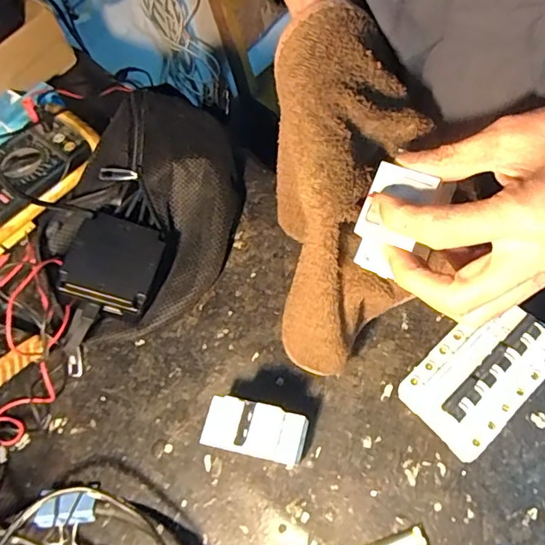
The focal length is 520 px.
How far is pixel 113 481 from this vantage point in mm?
464

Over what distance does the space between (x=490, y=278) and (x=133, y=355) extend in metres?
0.359

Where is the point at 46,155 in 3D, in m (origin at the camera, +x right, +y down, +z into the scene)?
(-0.235, -0.124, 0.574)

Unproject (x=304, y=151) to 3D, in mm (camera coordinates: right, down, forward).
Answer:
(18, -67, 282)

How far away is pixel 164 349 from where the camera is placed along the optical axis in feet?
1.658

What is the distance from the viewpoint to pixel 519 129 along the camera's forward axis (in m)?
0.252

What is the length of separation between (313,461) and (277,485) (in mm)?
35

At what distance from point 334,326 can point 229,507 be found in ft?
0.630

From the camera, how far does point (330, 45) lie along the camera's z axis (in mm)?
272

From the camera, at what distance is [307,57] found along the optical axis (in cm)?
27.4

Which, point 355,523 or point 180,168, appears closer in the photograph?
point 355,523

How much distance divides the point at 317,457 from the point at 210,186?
0.902 ft

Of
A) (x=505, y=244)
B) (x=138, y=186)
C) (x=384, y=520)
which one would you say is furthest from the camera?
(x=138, y=186)

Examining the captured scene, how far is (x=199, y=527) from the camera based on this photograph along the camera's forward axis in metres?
0.439

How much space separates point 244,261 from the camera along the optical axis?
53.2 cm

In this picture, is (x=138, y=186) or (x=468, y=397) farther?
(x=138, y=186)

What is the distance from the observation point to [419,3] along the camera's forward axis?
0.953ft

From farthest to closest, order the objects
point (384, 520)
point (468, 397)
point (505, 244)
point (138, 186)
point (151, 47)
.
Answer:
point (151, 47) → point (138, 186) → point (384, 520) → point (468, 397) → point (505, 244)

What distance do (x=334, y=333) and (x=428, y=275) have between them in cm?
11.4

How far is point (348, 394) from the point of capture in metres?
0.457

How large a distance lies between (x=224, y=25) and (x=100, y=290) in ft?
2.394

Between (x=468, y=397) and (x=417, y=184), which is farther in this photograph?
(x=468, y=397)

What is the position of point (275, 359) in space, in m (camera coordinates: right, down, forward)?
(0.005, 0.080, 0.484)
